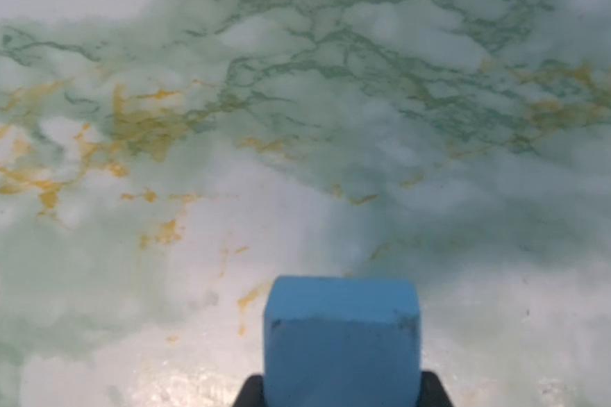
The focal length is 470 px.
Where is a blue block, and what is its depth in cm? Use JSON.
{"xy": [341, 326], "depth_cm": 7.7}
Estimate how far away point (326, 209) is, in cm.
12.7
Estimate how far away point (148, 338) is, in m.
0.136
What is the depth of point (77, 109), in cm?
13.1
